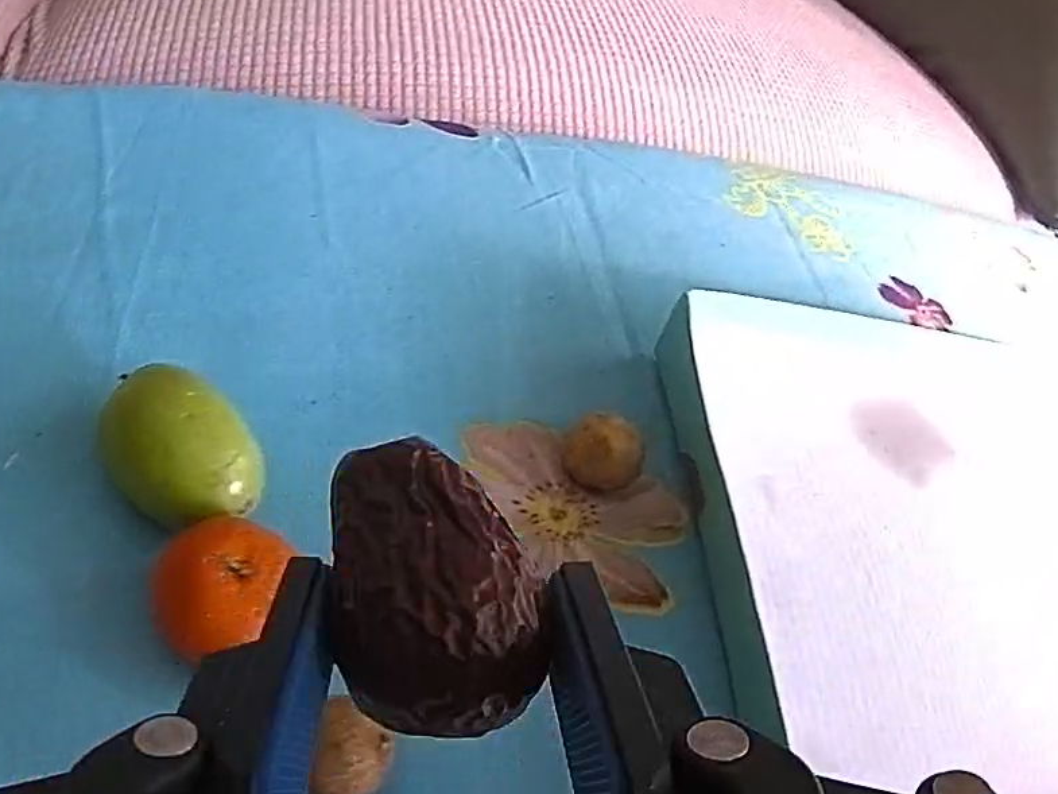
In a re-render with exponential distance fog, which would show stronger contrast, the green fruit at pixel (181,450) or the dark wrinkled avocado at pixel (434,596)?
The dark wrinkled avocado
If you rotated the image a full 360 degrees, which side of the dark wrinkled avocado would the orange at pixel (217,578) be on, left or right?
Left
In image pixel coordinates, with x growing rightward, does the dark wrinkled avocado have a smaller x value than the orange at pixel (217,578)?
No
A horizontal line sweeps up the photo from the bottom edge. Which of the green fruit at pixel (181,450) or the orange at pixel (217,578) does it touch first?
The orange
